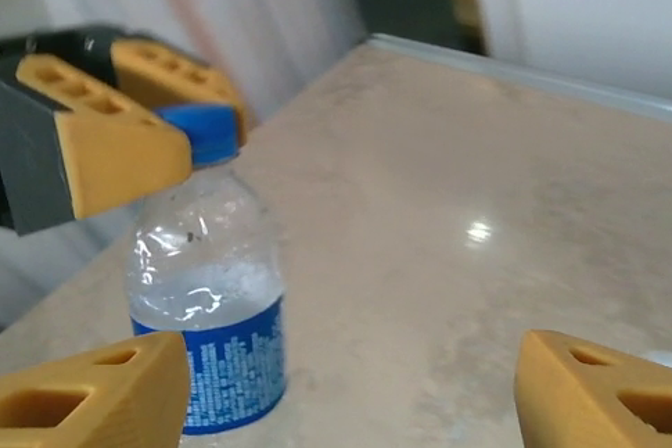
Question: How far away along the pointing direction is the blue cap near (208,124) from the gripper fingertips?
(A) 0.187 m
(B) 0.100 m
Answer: (B)

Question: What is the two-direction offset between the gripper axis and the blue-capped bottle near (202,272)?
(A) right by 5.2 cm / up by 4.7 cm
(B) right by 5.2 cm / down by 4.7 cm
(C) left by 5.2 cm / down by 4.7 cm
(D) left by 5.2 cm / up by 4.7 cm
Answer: (C)

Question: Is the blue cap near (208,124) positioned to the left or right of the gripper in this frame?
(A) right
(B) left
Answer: (B)

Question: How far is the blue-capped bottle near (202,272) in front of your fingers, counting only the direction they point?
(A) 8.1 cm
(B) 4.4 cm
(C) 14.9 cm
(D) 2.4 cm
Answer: (A)

